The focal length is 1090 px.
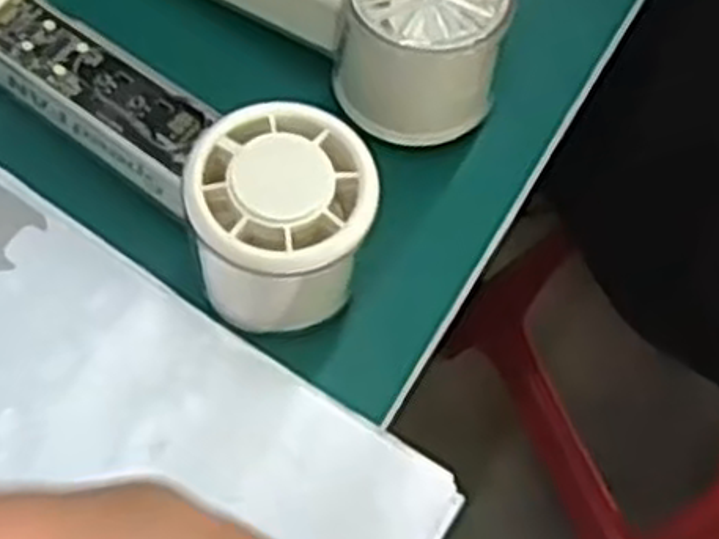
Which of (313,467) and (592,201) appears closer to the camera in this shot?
(313,467)

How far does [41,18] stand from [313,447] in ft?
0.562

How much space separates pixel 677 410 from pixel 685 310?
1.595 feet

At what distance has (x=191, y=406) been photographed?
35.0cm

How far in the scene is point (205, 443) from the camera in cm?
34.6

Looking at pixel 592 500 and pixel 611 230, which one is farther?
pixel 592 500

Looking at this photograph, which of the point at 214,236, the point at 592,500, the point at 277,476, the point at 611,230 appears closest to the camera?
the point at 214,236

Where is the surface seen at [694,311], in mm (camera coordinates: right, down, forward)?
(186, 22, 657)

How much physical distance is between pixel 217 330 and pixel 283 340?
0.022 meters

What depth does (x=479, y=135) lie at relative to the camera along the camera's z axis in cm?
40.9

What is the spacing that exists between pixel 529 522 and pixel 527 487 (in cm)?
3.1

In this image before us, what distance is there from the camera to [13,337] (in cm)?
34.6

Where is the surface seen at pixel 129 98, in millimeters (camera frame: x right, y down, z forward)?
(-76, -56, 349)

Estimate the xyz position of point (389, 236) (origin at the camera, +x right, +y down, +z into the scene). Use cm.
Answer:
(1.0, -1.2, 38.8)

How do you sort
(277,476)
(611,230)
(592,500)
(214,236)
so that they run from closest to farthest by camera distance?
1. (214,236)
2. (277,476)
3. (611,230)
4. (592,500)

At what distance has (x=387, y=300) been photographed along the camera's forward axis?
0.379 meters

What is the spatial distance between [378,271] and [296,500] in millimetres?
84

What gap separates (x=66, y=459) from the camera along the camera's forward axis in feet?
1.092

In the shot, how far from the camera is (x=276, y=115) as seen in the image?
1.092 feet

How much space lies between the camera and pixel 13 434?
333 millimetres

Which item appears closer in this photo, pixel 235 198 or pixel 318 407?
pixel 235 198

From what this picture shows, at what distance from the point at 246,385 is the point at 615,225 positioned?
1.223 feet

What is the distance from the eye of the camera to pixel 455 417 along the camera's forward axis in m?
1.092
